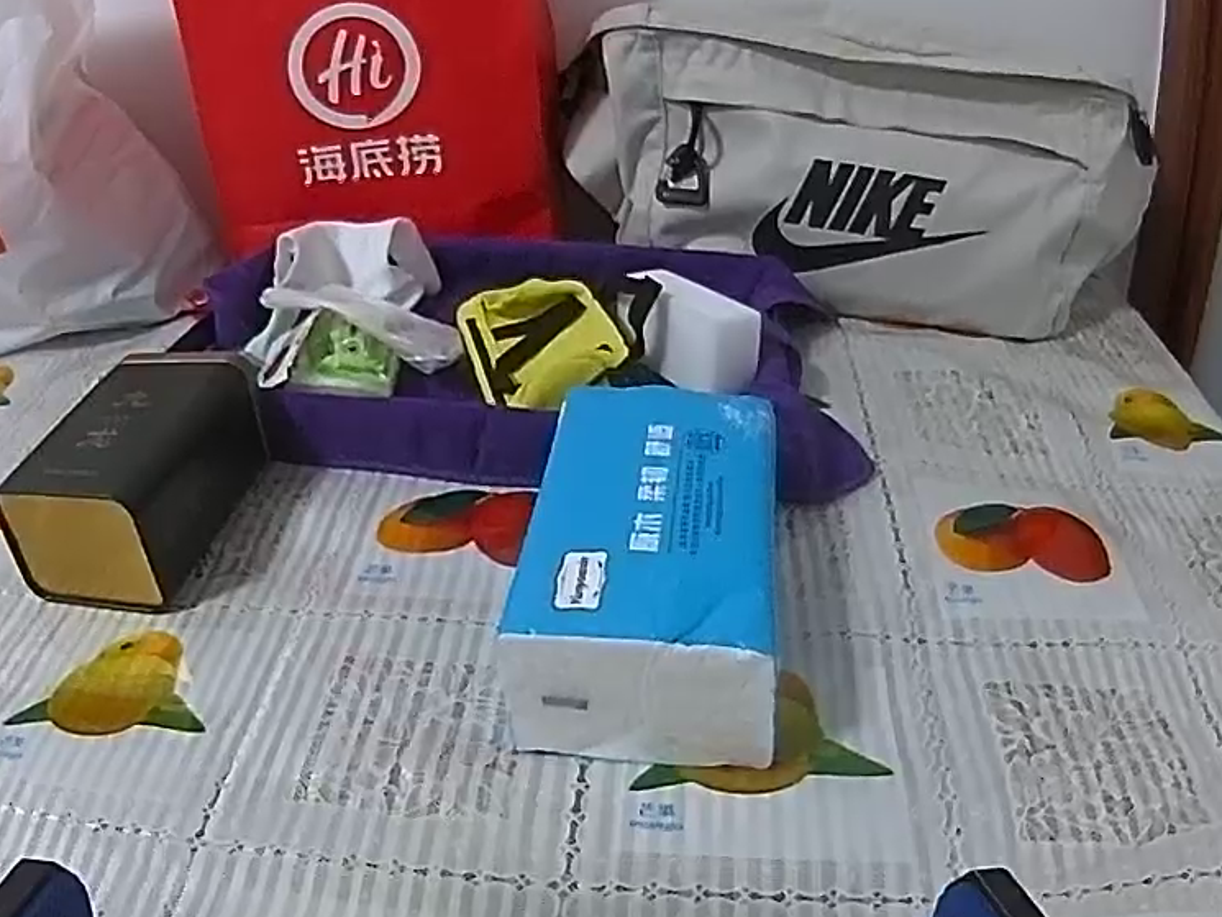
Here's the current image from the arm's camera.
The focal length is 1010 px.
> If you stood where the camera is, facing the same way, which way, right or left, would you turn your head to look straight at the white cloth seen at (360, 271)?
left
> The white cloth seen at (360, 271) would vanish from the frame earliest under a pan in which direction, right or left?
right
